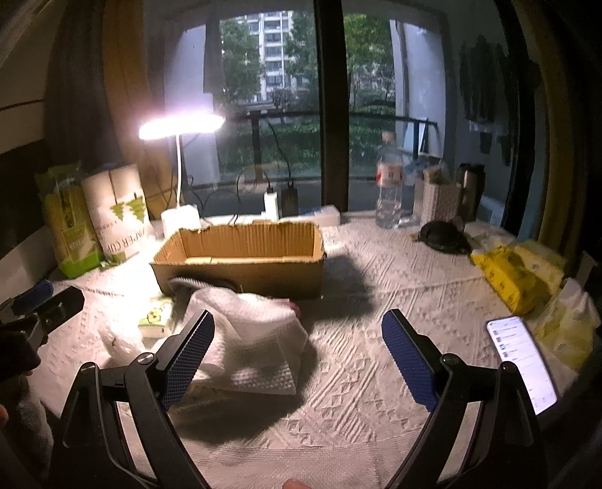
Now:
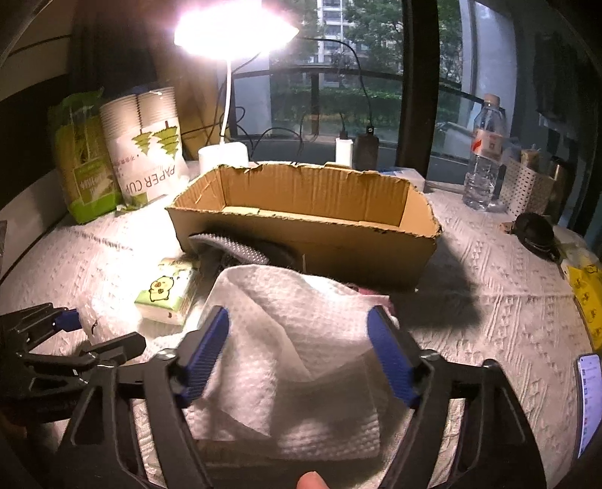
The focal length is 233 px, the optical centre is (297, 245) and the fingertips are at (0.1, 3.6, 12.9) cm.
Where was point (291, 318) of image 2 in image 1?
[228, 310]
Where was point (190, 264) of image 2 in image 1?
[170, 298]
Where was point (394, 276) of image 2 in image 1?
[302, 289]
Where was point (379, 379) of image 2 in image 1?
[288, 346]
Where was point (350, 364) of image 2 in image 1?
[265, 334]
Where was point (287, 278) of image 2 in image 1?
[224, 292]
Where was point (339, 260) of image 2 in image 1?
[264, 285]
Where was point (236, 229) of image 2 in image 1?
[196, 273]
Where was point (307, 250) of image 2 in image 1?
[243, 281]
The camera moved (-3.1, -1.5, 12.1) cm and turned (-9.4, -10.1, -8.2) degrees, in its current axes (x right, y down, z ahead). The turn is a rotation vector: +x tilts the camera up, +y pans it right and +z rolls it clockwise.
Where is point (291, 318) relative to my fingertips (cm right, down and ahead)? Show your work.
Match in image 1: (228, 310)
Lens distortion: small
Corrected for the turn = (228, 310) rotated by (9.4, 10.1, 8.2) degrees = (267, 262)
Parallax in y = 262 - 318 = -56 px
Pixels from centre = 262 - 245 = 17 px
Depth = (focal length * move down - pixels from centre * move ahead) / parallax = (233 * (-1.5) - 17 * 12.1) / (-56) = (-349.5 - 205.7) / (-56) = -555.2 / (-56) = 9.9 cm
Right of the camera = (x - centre x) * depth / focal length = (291 - 297) * 9.9 / 233 = -0.3 cm
Down from the camera = (y - centre y) * depth / focal length = (318 - 245) * 9.9 / 233 = 3.1 cm
From the fingertips = (right, down, depth) - fingertips = (-0.3, 3.1, 9.9) - (0.1, 3.6, 12.9) = (-0.4, -0.5, -3.0) cm
Between the fingers? maybe
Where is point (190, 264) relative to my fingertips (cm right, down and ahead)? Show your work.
Match in image 1: (170, 298)
Lens distortion: too large to triangulate
Depth by eye ≈ 20.2 cm
Right of the camera ≈ -10.1 cm
Down from the camera ≈ 1.7 cm
From the fingertips = (right, down, depth) - fingertips = (-10.1, 1.7, 20.2) - (0.1, 3.6, 12.9) = (-10.2, -1.9, 7.3) cm
Between the fingers? no
